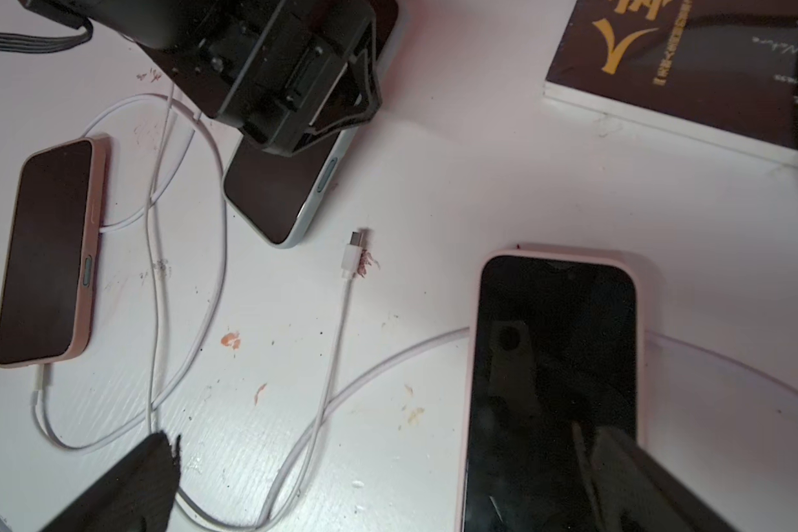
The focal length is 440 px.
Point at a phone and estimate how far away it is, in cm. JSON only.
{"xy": [55, 234], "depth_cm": 30.8}
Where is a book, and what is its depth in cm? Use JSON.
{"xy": [679, 51], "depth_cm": 22.6}
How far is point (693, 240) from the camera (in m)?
0.212
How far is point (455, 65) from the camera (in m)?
0.274
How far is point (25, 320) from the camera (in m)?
0.295
